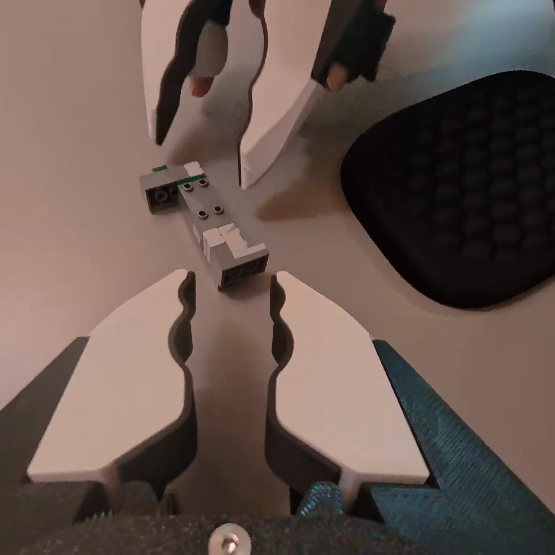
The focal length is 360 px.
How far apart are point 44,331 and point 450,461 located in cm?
16.5

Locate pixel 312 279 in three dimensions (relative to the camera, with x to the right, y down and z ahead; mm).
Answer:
(16, 2, 196)

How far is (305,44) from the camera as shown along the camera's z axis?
14.9cm

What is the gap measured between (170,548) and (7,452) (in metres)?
0.036

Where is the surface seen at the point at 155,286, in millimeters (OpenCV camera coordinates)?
(-40, 3, 109)

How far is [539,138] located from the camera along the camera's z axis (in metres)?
0.244

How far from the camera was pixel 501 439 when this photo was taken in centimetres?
18.1

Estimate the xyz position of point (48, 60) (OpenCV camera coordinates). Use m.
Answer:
(-0.145, -0.134, 0.217)

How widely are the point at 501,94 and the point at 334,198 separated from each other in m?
0.131

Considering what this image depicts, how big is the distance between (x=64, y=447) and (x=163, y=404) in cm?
1.9

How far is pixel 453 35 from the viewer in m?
0.306

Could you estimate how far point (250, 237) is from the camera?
197 millimetres

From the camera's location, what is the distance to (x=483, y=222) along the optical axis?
0.209 meters

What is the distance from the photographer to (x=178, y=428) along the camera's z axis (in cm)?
6.6

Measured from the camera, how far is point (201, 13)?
16.6cm

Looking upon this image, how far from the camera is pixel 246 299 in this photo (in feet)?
0.597
